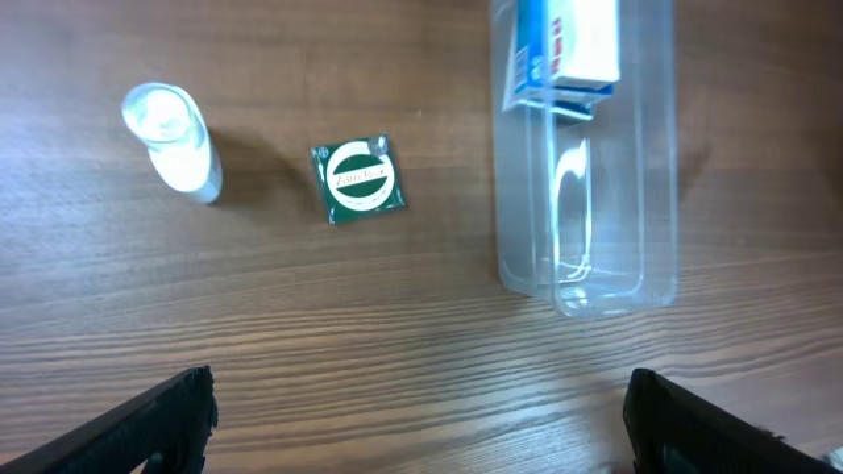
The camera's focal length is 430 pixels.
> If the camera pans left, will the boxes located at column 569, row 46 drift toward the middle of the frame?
no
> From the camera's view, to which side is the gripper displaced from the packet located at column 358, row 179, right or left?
right
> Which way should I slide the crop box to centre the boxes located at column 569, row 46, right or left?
right
